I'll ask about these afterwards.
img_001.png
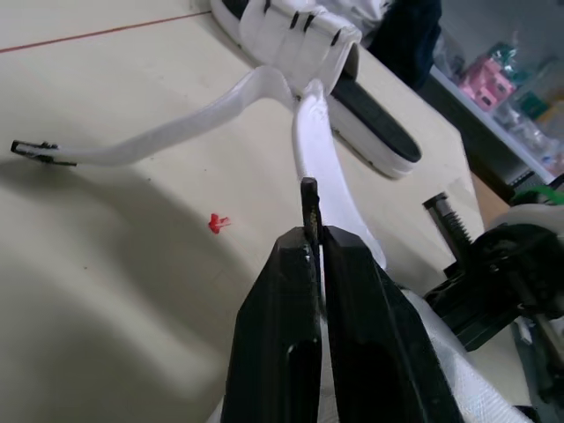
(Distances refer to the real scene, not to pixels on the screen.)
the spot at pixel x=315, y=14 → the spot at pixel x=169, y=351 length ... 30.7 cm
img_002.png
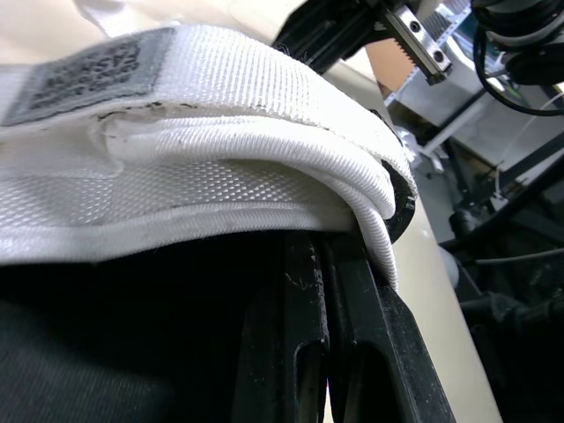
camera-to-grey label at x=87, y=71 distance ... 7.2 cm
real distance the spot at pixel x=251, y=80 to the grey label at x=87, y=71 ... 3.8 cm
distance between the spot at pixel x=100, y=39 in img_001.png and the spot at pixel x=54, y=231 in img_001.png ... 16.4 cm
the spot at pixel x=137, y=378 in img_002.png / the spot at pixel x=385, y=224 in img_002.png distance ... 7.1 cm
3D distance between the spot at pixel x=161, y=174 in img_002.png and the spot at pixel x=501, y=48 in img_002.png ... 36.9 cm
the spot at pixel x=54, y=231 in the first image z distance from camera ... 13.9 cm
